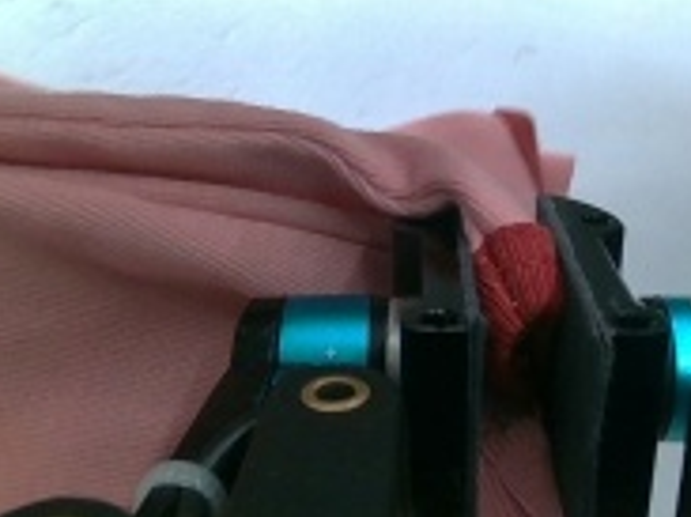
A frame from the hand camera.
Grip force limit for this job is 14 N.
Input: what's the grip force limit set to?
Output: 14 N
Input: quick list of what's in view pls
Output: pink fabric, red patch, black and teal gripper, white surface
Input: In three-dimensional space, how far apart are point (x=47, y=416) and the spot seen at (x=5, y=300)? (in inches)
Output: 0.9
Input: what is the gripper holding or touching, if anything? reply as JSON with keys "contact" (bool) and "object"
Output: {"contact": true, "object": "pink fabric with a red patch"}
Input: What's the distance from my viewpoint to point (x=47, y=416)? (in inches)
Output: 5.6
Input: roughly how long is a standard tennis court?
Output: A standard tennis court is about 23.77 m long.
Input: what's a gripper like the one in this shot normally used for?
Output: grasping and moving objects
